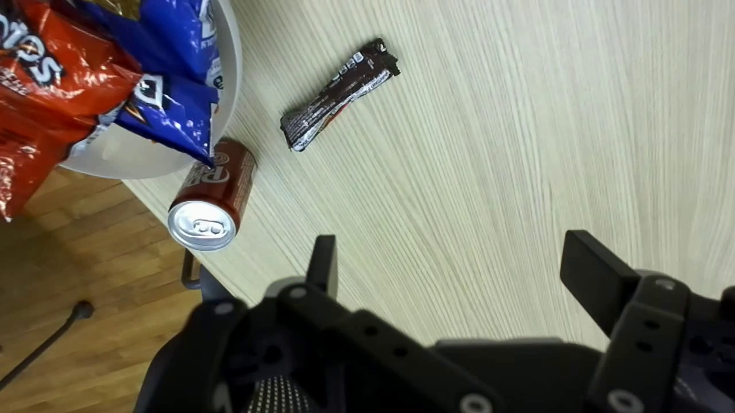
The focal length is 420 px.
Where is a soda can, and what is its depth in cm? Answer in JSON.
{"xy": [221, 186], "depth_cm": 35.4}
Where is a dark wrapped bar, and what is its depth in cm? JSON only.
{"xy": [339, 96], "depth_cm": 37.7}
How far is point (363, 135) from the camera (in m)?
0.419
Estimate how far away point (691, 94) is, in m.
0.405
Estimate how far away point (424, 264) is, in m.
0.525
